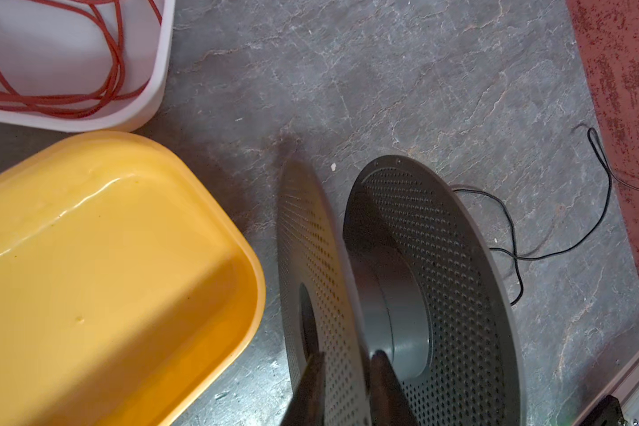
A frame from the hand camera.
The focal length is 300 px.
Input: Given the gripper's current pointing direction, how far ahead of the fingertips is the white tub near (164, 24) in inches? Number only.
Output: 6.4
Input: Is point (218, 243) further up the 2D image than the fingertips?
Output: yes
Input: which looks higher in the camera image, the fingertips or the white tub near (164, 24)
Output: the white tub near (164, 24)
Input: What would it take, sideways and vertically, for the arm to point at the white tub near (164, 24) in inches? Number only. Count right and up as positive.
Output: (-4.6, +3.7)
